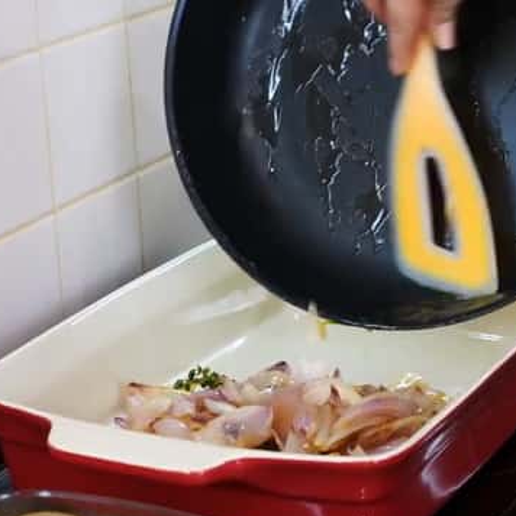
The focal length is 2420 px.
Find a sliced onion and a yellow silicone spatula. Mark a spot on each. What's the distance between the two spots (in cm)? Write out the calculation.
Sliced onion: pixel (370, 415), depth ≈ 135.6 cm
Yellow silicone spatula: pixel (457, 189), depth ≈ 137.2 cm
Difference across the image ≈ 13.7 cm
Depth difference = 137.2 - 135.6 = 1.6 cm
Distance = √(difference across the image² + depth difference²) = √(13.7² + 1.6²) = 13.8 cm
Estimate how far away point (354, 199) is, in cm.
140.5
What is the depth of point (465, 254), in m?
1.37
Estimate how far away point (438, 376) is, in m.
1.50
